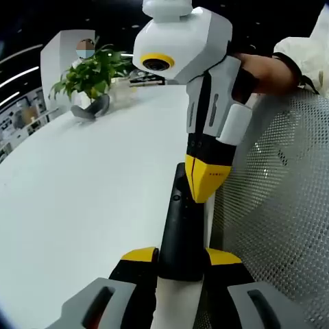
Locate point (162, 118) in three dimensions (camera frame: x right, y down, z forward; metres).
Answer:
(-0.007, -0.138, 0.420)

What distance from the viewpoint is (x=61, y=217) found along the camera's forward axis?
16.0cm

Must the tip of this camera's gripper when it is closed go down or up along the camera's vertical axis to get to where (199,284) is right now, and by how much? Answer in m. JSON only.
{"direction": "down", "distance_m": 0.041}

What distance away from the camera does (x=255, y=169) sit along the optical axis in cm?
14.3

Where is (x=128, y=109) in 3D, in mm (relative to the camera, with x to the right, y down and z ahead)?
(-148, -219, 544)

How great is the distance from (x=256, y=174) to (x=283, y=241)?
0.272 ft

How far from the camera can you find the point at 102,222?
154 mm

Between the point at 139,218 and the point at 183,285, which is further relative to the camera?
the point at 139,218

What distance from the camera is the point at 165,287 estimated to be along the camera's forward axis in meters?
0.092

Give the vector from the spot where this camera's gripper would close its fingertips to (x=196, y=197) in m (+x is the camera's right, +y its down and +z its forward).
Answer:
(0.018, -0.029, 0.013)

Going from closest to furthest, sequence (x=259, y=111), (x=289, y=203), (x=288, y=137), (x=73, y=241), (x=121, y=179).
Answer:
(x=289, y=203), (x=288, y=137), (x=73, y=241), (x=259, y=111), (x=121, y=179)

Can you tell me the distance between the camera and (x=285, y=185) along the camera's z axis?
0.314 ft

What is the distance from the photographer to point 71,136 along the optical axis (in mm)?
404

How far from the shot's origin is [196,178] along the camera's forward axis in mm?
128

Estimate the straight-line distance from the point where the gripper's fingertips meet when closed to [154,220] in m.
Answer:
0.042

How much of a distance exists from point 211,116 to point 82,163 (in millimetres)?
262

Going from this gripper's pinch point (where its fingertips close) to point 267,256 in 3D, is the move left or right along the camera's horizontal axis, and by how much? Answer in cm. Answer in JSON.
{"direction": "right", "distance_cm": 7.2}

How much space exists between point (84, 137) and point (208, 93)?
37.6cm

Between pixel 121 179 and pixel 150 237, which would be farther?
pixel 121 179

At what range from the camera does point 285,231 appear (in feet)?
0.248

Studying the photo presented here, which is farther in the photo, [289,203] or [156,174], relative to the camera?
[156,174]

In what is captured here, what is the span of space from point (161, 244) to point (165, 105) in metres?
0.541

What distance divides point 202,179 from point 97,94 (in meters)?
0.626

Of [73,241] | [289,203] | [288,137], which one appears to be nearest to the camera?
[289,203]

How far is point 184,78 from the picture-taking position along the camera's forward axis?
5.14 inches

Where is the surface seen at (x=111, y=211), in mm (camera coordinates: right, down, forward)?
(-67, 58, 166)

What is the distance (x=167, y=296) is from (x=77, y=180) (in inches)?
8.87
